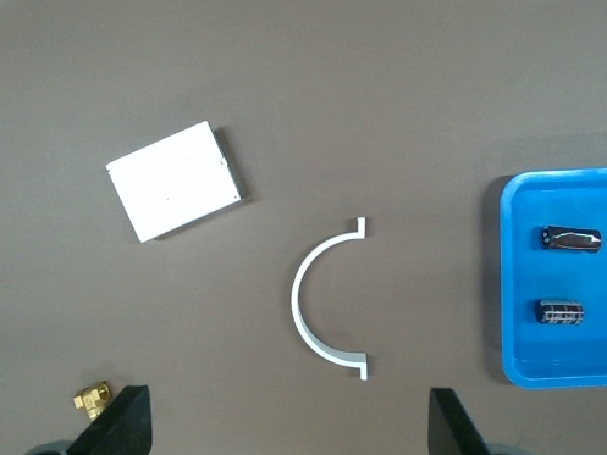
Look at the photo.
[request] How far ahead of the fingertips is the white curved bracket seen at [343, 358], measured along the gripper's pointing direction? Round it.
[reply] 16 inches
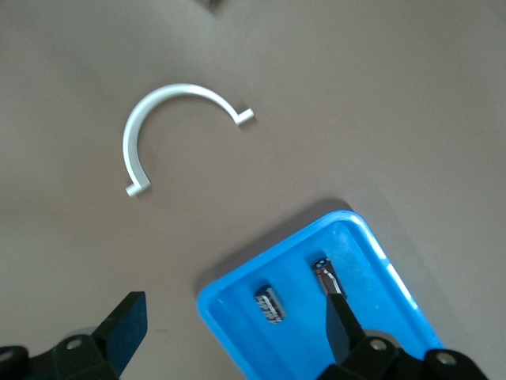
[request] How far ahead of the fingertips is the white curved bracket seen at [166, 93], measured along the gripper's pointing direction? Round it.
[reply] 9 inches
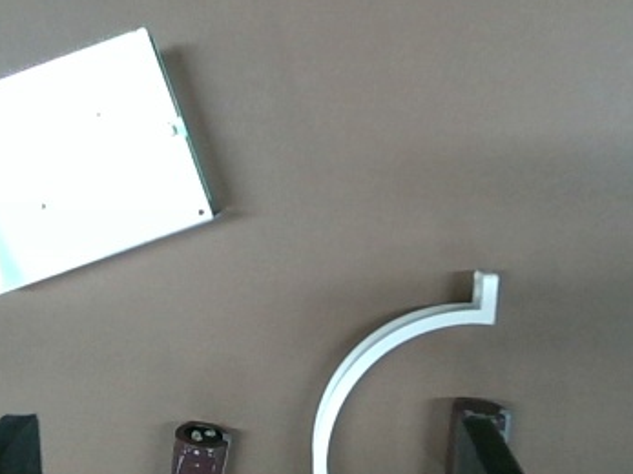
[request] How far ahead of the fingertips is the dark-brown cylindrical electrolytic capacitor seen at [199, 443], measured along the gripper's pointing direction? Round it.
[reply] 8 inches
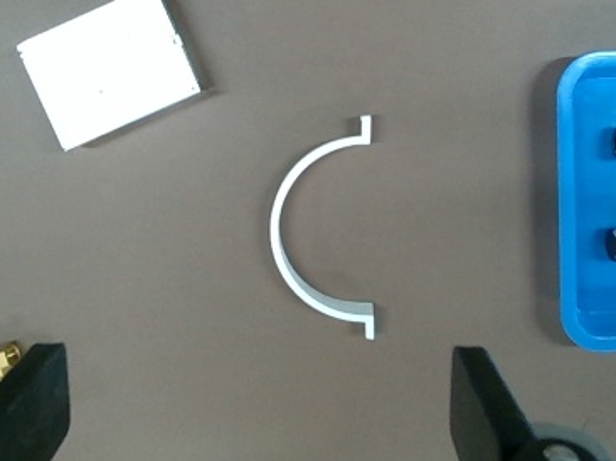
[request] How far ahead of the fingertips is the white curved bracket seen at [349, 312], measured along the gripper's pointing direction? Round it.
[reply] 16 inches
